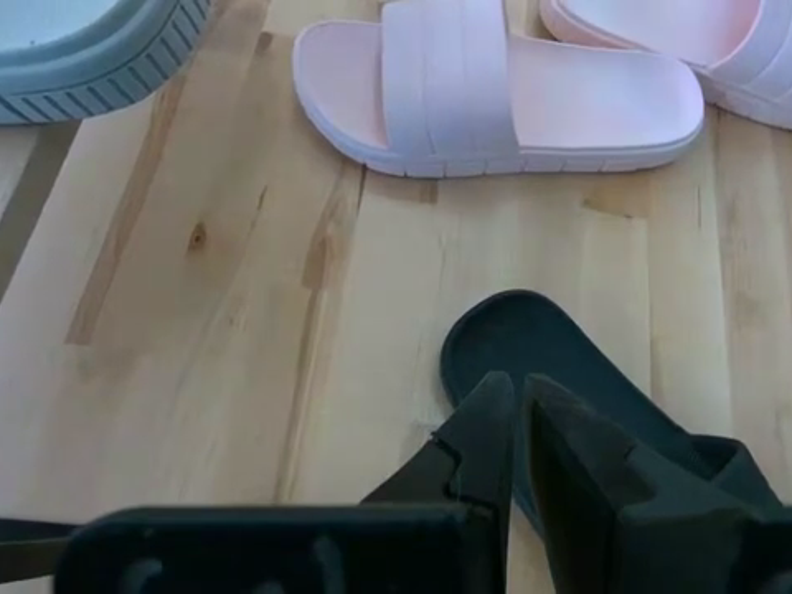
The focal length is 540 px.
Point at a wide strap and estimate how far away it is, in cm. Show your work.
Pixel: (444, 65)
Endpoints: (384, 79), (507, 74)
Size in the image = sqrt((507 - 384)**2 + (79 - 74)**2) = 123 px
Real size ~ 6.7 cm
Distance = focal length * real size / size in the image = 540 * 6.7 / 123 = 29.4 cm
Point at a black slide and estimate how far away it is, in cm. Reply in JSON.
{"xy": [515, 337], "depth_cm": 27.0}
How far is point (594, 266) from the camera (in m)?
0.318
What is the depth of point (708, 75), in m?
0.332
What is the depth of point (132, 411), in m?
0.259
